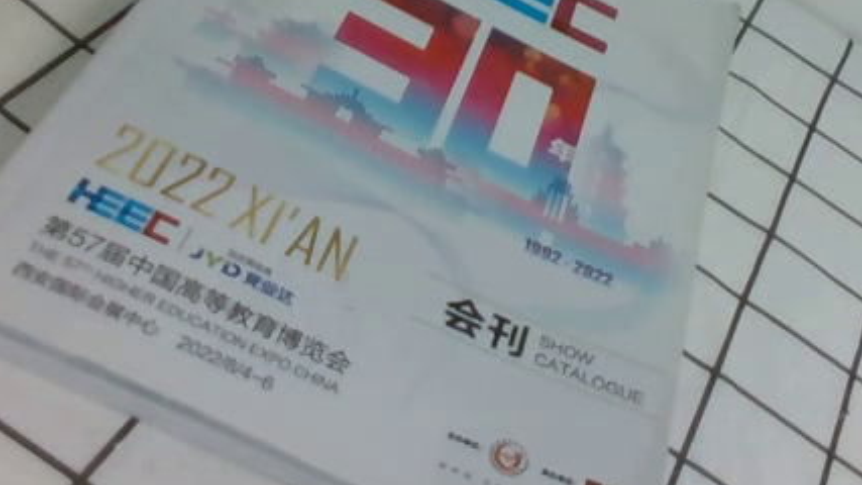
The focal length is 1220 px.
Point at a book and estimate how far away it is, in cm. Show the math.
Location: (356, 215)
Endpoints: (100, 50), (683, 324)
Size in the image = √((683 − 100)² + (324 − 50)²) = 644 px
Actual size ≈ 21.3 cm
Depth = focal length × actual size ÷ size in the image = 1220 × 21.3 ÷ 644 = 40.4 cm
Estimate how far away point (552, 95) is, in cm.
47.2
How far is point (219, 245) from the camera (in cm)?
36.5
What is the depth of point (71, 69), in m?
0.40
